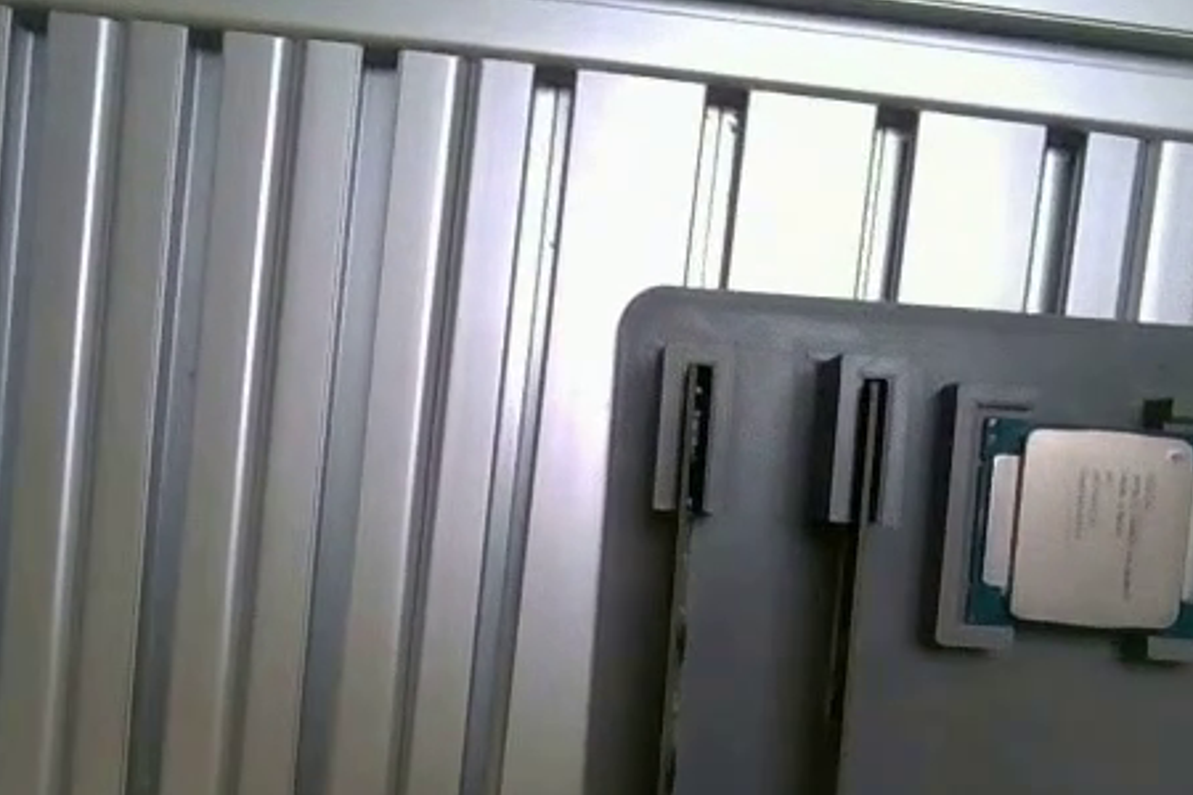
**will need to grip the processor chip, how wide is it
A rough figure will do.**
roughly 4 cm

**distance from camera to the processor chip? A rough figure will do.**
Its depth is about 22 cm.

